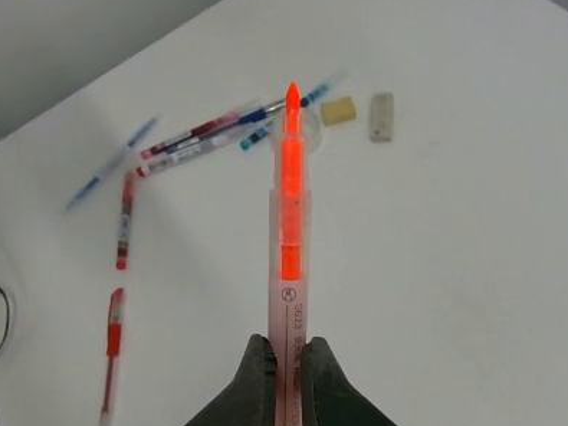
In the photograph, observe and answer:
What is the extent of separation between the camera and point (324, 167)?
56.1 centimetres

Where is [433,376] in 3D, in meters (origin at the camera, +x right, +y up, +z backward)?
(0.117, -0.128, -0.430)

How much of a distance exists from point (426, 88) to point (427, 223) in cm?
16.1

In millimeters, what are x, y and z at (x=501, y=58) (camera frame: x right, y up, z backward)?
(223, 158, -589)

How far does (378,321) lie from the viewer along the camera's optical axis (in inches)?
18.27

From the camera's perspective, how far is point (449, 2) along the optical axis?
64.7 cm

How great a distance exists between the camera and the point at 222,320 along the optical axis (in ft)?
1.624

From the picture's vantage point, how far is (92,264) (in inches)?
21.94

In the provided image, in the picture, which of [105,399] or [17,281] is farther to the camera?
[17,281]

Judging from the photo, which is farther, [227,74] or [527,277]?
[227,74]

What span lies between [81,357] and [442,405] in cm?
31.6

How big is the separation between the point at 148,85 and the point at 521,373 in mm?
504

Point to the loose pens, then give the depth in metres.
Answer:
(200,133), 0.612 metres

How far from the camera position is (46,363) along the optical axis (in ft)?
1.670

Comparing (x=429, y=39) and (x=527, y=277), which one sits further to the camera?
(x=429, y=39)

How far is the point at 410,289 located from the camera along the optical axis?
47.3cm

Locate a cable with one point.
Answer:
[7, 310]

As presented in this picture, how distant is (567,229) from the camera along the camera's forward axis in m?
0.473

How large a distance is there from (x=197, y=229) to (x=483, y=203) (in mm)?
268

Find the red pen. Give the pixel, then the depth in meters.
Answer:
[288, 222], 0.134 meters
